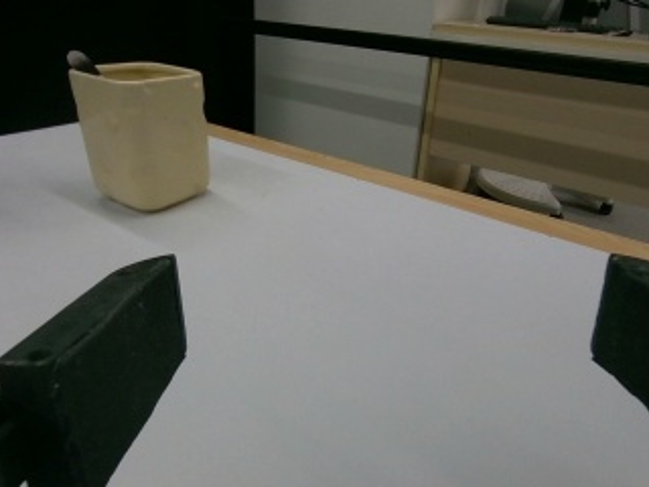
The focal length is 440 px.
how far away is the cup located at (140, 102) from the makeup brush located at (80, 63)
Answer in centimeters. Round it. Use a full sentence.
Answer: Going straight from the makeup brush located at (80, 63) to the cup located at (140, 102) covers 7 centimeters.
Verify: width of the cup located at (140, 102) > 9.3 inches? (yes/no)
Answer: No.
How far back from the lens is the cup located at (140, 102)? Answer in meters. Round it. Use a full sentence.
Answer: The camera sees the cup located at (140, 102) at a depth of 0.33 meters.
